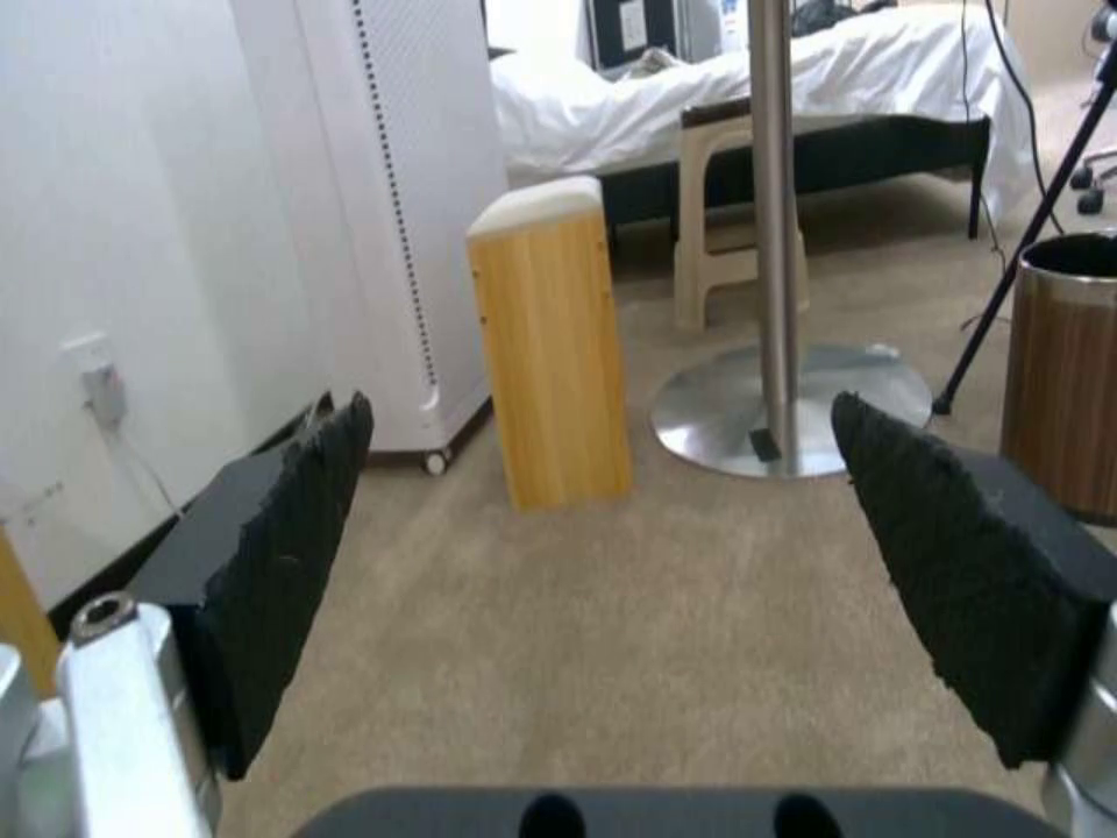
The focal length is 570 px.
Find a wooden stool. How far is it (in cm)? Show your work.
Pixel: (536, 242)
Edge pixels: (486, 351), (617, 335)
Size in the image = √((617 - 486)² + (351 - 335)²) = 132 px
True size ≈ 22.5 cm
Distance = focal length · true size / size in the image = 570 · 22.5 / 132 = 97.2 cm
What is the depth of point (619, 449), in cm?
98.9
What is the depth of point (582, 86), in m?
1.977
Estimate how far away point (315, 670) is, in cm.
82.6
